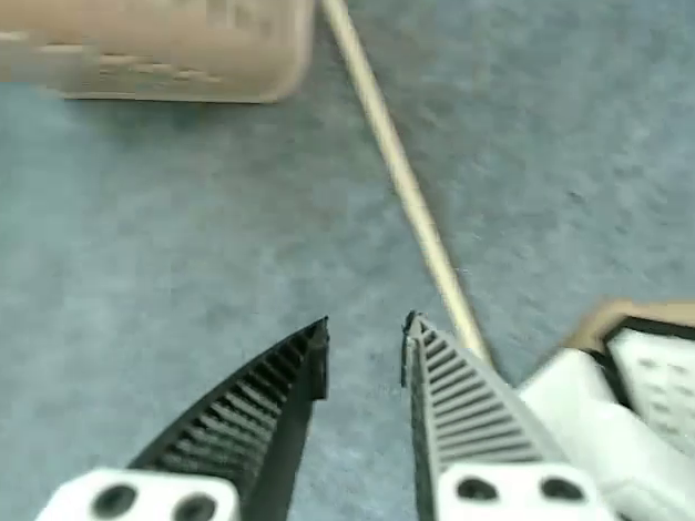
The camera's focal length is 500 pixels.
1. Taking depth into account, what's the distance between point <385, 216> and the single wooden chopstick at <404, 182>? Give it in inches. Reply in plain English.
Around 0.6 inches.
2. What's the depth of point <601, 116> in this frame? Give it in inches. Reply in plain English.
6.9 inches or so.
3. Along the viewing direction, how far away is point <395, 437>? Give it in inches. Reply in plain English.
It's roughly 9.0 inches from the lens.
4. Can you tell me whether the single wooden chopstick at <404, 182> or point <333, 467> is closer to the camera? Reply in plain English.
The single wooden chopstick at <404, 182> is closest.
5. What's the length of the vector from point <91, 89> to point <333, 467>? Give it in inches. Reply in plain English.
Just about 8.0 inches.
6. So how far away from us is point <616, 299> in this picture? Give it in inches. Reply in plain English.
The depth is 7.3 inches.
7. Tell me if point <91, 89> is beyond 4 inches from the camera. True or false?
true
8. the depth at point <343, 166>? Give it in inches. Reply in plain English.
Approximately 8.2 inches.
